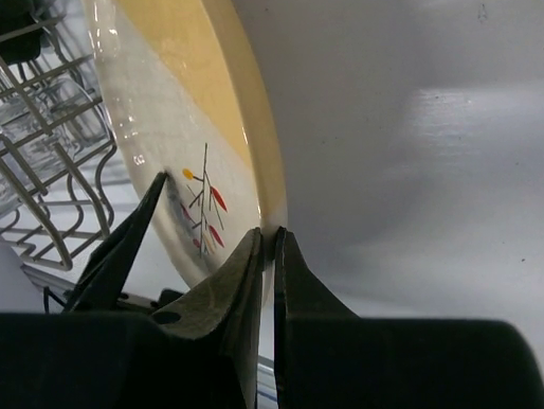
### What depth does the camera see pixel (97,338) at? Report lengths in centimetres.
3.3

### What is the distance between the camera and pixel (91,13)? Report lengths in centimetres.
22.3

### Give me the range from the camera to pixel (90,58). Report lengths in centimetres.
29.3

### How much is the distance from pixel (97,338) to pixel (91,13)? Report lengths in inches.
9.3

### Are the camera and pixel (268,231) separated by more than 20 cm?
No.

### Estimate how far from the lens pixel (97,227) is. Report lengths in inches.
19.2

